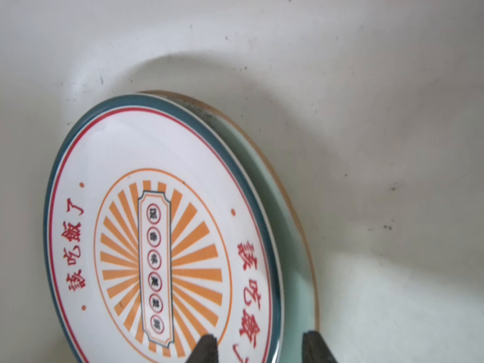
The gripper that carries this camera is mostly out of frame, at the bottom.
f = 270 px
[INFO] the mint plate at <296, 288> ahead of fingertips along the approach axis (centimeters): 2.3
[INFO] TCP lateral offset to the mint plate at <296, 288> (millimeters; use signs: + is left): -16
